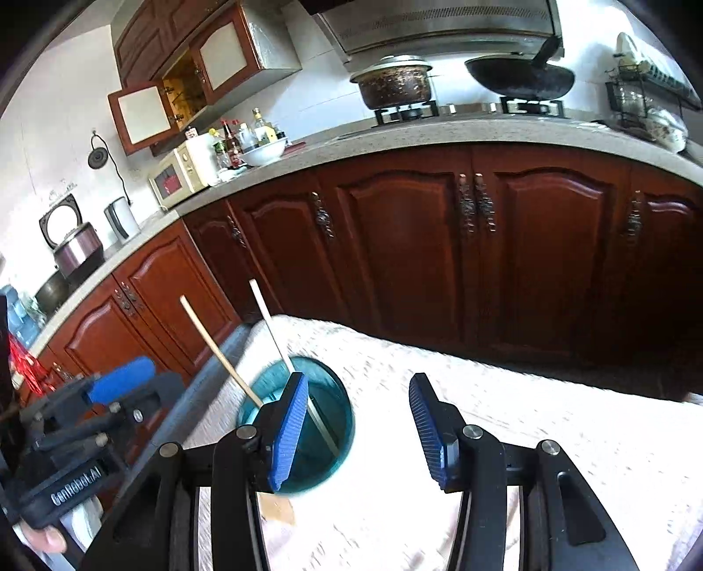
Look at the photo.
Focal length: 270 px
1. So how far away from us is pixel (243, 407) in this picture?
Approximately 23.7cm
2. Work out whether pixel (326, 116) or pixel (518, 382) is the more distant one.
Pixel (326, 116)
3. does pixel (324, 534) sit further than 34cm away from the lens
No
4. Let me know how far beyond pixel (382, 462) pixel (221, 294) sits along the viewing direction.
Approximately 100.7cm
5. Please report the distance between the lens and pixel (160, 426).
Approximately 100.0cm
